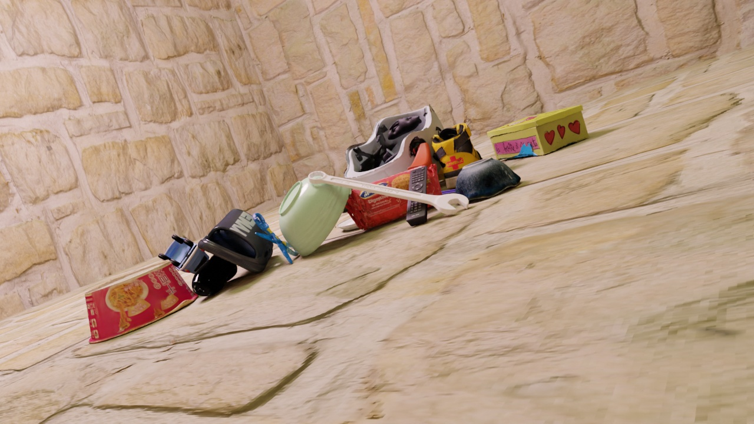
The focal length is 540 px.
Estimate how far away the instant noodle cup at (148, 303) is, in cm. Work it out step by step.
Opposite edges: (89, 338), (197, 296)
Actual span across the line of sight: about 19.0 cm
Apparent span = sqrt((197 - 89)^2 + (338 - 296)^2) = 116 px
Distance from the camera = focal length * actual span / apparent span = 540 * 19.0 / 116 = 88.4 cm
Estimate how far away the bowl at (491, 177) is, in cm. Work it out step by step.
Opposite edges: (455, 192), (513, 171)
Actual span across the line of sight: about 9.9 cm
Apparent span = sqrt((513 - 455)^2 + (192 - 171)^2) = 62 px
Distance from the camera = focal length * actual span / apparent span = 540 * 9.9 / 62 = 86.2 cm
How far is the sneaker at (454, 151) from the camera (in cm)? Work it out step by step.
Opposite edges: (434, 135), (455, 188)
Actual span across the line of sight: about 12.5 cm
Apparent span = sqrt((455 - 434)^2 + (188 - 135)^2) = 57 px
Distance from the camera = focal length * actual span / apparent span = 540 * 12.5 / 57 = 118.4 cm
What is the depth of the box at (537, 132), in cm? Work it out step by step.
Opposite edges: (493, 147), (585, 122)
Actual span across the line of sight: about 21.3 cm
Apparent span = sqrt((585 - 493)^2 + (147 - 122)^2) = 95 px
Distance from the camera = focal length * actual span / apparent span = 540 * 21.3 / 95 = 121.1 cm
